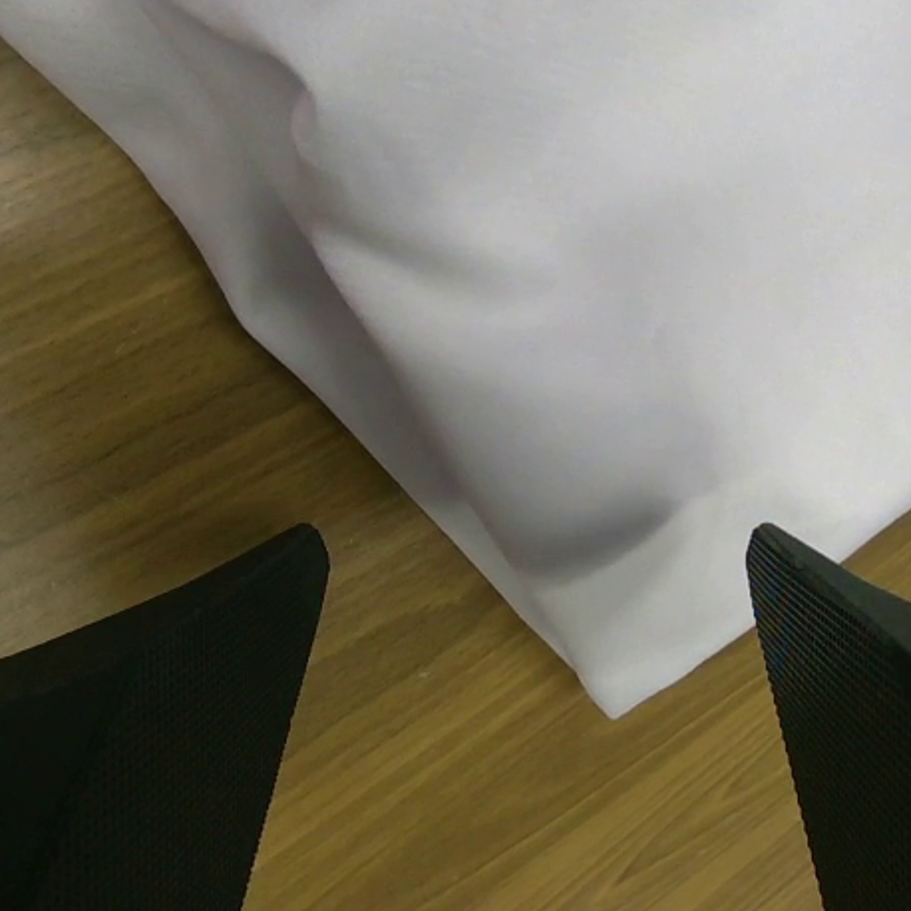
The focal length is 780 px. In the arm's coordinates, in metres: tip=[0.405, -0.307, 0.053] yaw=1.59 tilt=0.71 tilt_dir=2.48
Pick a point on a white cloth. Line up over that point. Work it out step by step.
White cloth: at (659, 253)
Where the gripper would land: (527, 538)
Offset right in the image ~ 0.025 m
Offset up in the image ~ 0.053 m
Image right, in the arm's axes = (cos(yaw), sin(yaw)) = (cos(1.59), sin(1.59)) = (-0.019, 1.000)
Image up, in the arm's axes = (-sin(yaw), cos(yaw)) = (-1.000, -0.019)
Move = offset right * image right + offset up * image up = 0.025 * (-0.019, 1.000) + 0.053 * (-1.000, -0.019) = (-0.053, 0.024) m
Target = tip + move = (0.405, -0.307) + (-0.053, 0.024) = (0.352, -0.283) m
Distance to move = sqrt((-0.053)**2 + 0.024**2) = 0.058 m
Lined up to begin with (within 0.02 m)? 0.058 >= 0.02, so no
